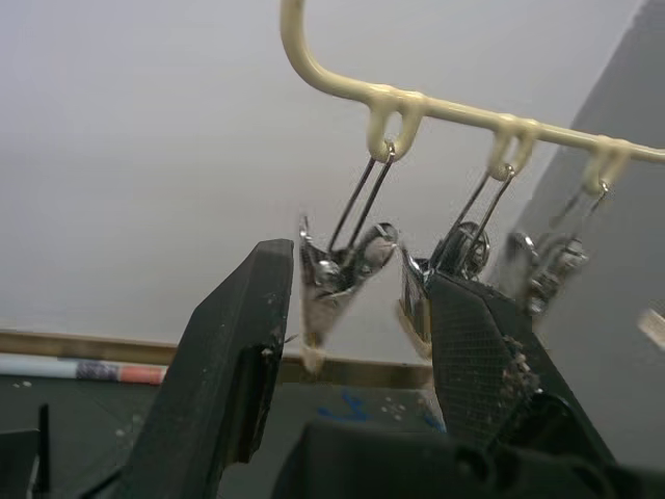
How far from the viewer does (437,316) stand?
0.095 m

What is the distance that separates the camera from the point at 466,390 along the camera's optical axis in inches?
2.97

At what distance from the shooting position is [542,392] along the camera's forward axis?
0.062 metres

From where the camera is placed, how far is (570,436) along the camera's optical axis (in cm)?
6.1

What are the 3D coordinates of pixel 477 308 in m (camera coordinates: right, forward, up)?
(0.028, 0.080, -0.012)

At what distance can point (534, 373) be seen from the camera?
65mm

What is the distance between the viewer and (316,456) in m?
0.044

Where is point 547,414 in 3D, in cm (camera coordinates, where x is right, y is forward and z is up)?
(3.3, 6.2, -2.5)

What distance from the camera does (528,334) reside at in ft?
0.239

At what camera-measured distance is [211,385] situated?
5.9cm

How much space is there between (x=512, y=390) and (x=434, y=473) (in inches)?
1.05

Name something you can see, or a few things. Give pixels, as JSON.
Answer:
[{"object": "end clip", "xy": [339, 271]}]

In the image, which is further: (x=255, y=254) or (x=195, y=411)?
(x=255, y=254)

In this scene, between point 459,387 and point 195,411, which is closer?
point 195,411

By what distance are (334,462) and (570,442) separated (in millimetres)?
40

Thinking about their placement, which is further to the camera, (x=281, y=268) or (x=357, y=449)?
(x=281, y=268)

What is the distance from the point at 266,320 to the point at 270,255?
2.0 centimetres

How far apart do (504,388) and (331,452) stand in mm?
35
